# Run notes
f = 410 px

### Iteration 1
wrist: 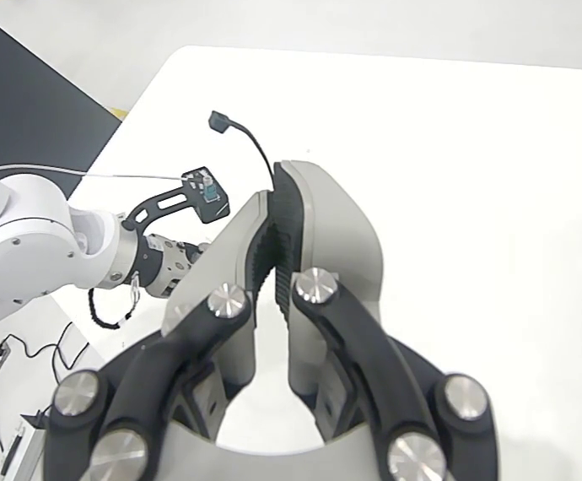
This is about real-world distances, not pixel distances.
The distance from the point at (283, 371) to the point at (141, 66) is 107.1 in.
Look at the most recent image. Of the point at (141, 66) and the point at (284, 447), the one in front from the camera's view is the point at (284, 447).

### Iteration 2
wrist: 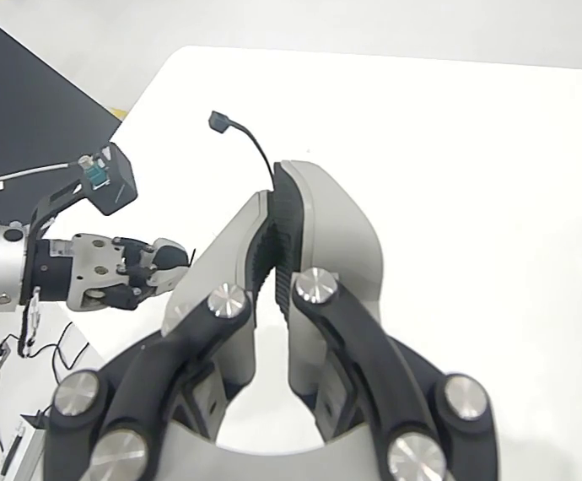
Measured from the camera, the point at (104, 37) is 125.9 in away.
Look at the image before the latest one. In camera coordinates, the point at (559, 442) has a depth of 13.5 in.
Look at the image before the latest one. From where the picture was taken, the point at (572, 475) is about 13.0 in away.

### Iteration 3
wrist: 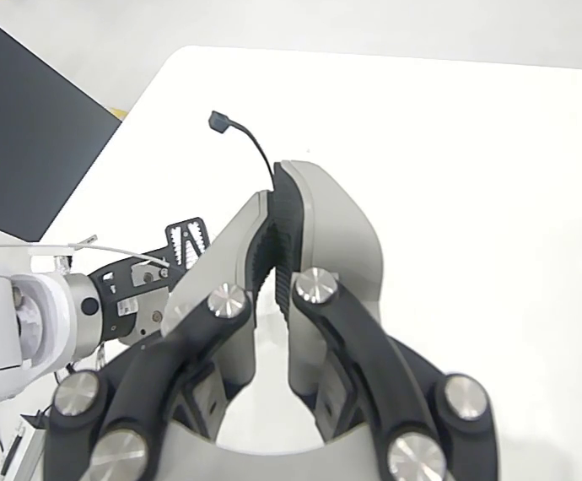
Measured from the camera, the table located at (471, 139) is 18.7 in away.

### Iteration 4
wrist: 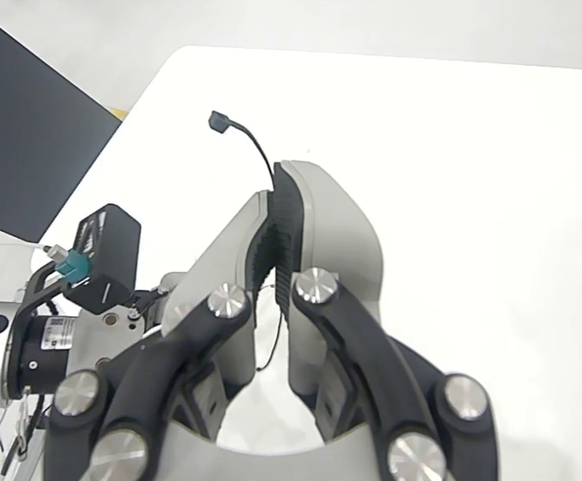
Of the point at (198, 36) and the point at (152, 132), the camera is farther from the point at (198, 36).
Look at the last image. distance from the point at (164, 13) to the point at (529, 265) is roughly 126.3 in
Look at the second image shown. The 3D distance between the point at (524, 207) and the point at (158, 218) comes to 21.0 in.
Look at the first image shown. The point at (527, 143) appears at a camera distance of 17.4 in.
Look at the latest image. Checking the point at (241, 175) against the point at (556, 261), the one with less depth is the point at (556, 261).
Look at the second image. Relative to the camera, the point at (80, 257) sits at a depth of 14.1 in.
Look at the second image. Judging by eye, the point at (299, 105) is 24.9 in from the camera.
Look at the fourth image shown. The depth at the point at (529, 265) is 15.8 in.
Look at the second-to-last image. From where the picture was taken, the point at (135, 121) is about 34.0 in away.
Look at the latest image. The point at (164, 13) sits 110.2 in from the camera.
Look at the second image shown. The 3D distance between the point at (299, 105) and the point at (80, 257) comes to 16.5 in.
